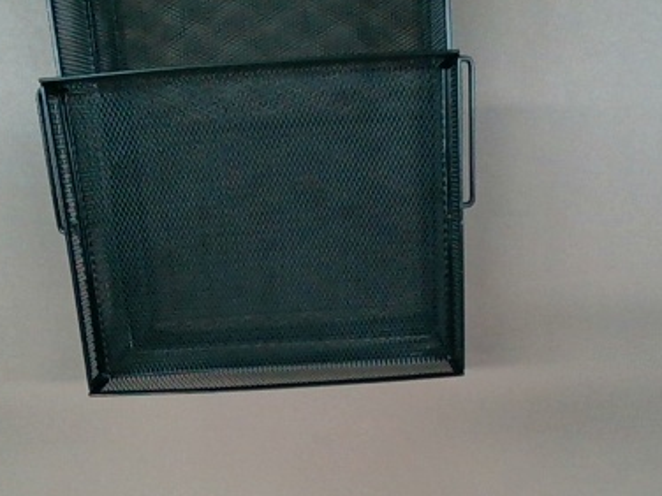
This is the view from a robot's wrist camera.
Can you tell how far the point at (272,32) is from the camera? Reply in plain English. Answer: The point at (272,32) appears at a camera distance of 55.1cm.
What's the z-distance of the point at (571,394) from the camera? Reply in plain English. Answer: The point at (571,394) is at a depth of 59.5cm.
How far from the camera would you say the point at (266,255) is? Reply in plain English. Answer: The picture puts the point at (266,255) at a depth of 53.2cm.
